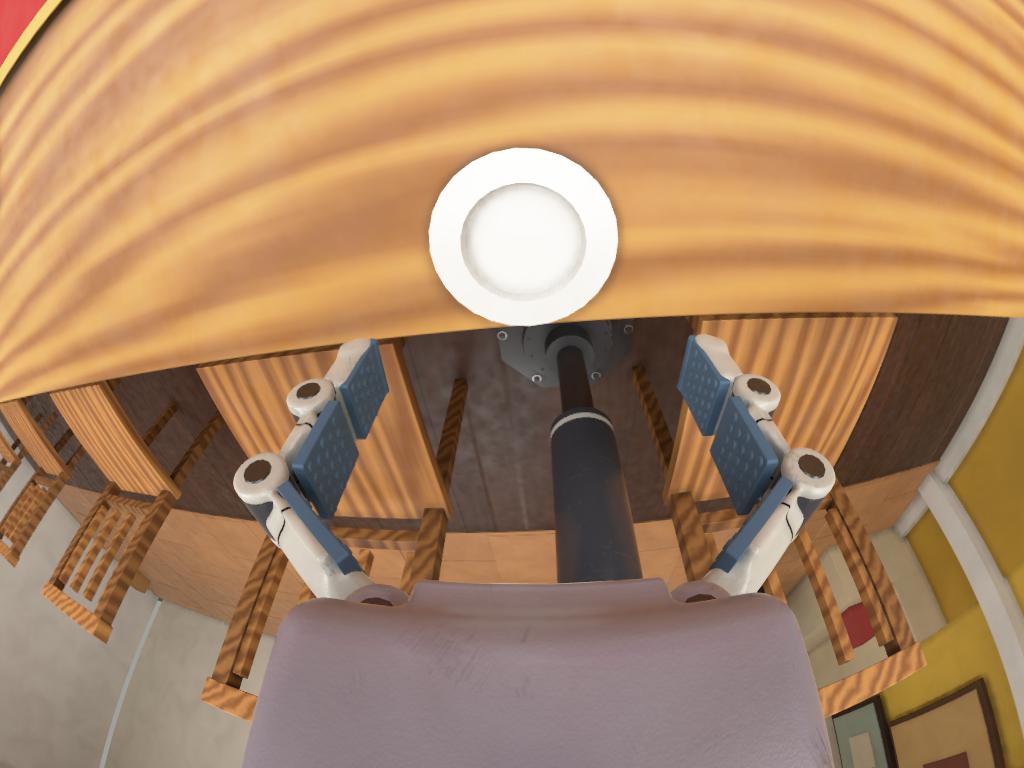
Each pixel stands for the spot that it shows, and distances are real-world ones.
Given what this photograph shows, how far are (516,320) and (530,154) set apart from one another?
0.097 metres

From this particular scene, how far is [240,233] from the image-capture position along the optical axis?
0.210 m

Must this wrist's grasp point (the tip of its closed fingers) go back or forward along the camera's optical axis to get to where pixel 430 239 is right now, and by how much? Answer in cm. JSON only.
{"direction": "forward", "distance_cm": 7.3}

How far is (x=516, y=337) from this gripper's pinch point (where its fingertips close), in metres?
0.926

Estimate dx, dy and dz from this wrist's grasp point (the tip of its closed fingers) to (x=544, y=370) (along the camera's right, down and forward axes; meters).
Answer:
(0.075, -0.027, 0.901)

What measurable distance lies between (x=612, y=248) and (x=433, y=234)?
9.8 cm

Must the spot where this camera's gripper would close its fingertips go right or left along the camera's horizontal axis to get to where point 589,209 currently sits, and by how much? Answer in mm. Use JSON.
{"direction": "right", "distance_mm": 33}

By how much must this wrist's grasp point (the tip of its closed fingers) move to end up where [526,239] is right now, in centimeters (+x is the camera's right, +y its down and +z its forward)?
(0.1, -7.1, 7.4)

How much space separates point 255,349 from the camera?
0.263 m

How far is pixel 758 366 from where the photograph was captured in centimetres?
59.1

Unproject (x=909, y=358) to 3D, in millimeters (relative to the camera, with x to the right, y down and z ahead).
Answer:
(1572, -101, 1072)

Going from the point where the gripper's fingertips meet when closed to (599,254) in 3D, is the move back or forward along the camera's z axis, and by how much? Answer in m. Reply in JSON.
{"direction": "forward", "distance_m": 0.073}

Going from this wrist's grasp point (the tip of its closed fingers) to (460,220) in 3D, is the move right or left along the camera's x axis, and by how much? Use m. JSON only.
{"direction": "left", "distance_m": 0.035}

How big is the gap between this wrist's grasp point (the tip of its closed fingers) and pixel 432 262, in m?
0.118

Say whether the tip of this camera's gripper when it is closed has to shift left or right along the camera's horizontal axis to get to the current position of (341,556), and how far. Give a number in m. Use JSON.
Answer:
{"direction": "left", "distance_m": 0.040}

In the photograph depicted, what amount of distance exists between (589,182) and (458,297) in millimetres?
98

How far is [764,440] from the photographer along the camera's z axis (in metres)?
0.088

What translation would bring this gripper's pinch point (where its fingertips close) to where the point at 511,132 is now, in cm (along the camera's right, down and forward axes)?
(-0.8, -12.0, 4.1)

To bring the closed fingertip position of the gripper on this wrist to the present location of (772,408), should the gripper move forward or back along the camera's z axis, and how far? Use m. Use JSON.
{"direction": "back", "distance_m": 0.040}

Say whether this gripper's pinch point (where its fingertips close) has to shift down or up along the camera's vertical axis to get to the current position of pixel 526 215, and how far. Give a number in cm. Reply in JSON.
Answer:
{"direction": "up", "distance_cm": 8.2}
